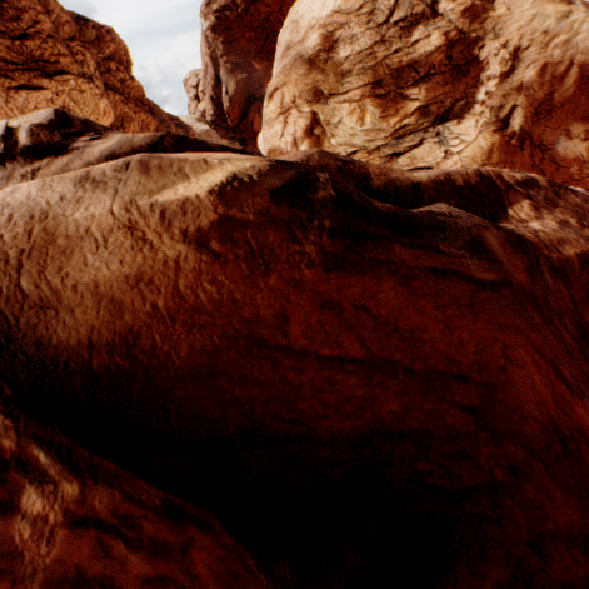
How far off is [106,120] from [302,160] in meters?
24.0

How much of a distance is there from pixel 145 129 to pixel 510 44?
26974 millimetres

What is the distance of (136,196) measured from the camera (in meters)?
3.72

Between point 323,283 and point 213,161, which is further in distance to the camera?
point 213,161

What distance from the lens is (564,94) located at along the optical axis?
22.1 m

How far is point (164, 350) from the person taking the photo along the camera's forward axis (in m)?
3.36

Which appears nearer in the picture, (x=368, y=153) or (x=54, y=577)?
(x=54, y=577)

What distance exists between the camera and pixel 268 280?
3.44 meters

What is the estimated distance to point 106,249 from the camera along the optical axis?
3.57 m

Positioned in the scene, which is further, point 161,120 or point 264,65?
point 264,65

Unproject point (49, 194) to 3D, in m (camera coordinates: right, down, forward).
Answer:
(-2.40, -1.00, 3.96)

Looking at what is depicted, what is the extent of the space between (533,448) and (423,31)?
93.1 feet

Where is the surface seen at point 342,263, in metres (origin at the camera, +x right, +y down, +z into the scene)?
(0.43, -0.29, 3.57)

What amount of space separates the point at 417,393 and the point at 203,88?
60.1 m

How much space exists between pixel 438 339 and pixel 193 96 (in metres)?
73.4

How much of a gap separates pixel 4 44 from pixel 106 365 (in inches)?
1139

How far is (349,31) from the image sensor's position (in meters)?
25.6

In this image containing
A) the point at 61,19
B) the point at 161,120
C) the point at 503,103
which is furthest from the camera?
the point at 161,120

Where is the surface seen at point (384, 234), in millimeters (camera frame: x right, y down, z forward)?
(873, -590, 3782)

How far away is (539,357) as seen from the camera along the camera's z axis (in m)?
4.13

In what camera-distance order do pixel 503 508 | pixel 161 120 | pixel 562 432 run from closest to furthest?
pixel 503 508
pixel 562 432
pixel 161 120

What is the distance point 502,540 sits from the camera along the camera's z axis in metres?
3.52

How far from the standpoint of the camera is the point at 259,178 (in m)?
3.76
